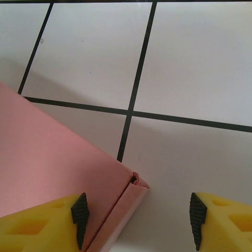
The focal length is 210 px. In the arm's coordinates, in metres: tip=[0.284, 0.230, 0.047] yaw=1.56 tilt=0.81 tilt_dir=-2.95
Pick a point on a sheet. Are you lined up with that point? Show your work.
Sheet: at (29, 158)
Spot straight below the gripper: (151, 202)
Offset right in the picture ~ -0.068 m
Offset up in the picture ~ 0.026 m
Picture right, in the arm's axes = (cos(yaw), sin(yaw)) = (cos(1.56), sin(1.56)) = (0.011, 1.000)
Picture up, in the arm's axes = (-sin(yaw), cos(yaw)) = (-1.000, 0.011)
Move = offset right * picture right + offset up * picture up = -0.068 * (0.011, 1.000) + 0.026 * (-1.000, 0.011) = (-0.027, -0.068) m
Goal = tip + move = (0.284, 0.230) + (-0.027, -0.068) = (0.257, 0.162) m
Length of the move = sqrt((-0.027)**2 + (-0.068)**2) = 0.073 m
Lined up (within 0.02 m)? 0.073 >= 0.02, so no
